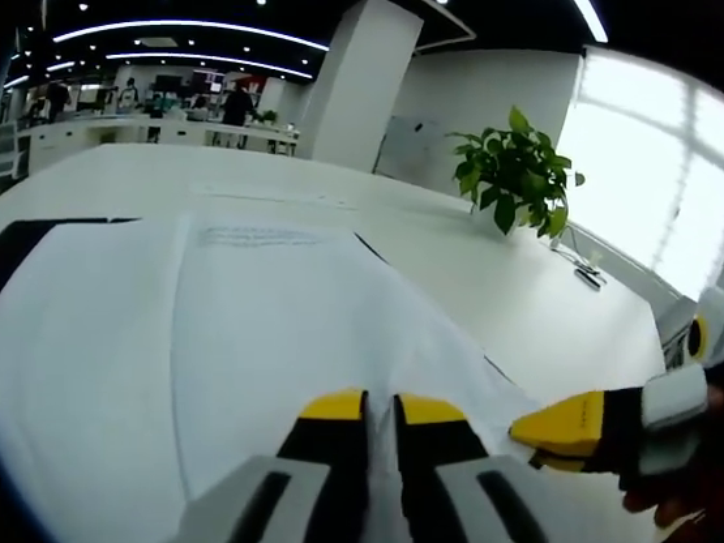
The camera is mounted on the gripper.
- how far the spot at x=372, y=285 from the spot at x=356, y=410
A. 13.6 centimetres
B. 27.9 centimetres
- A
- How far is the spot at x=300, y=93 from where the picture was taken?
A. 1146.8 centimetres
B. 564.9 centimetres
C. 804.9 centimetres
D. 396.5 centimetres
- B
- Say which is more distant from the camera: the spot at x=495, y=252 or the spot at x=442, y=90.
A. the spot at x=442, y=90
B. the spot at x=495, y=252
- A
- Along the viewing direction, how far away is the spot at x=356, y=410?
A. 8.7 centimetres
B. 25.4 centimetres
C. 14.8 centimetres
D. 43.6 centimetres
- A
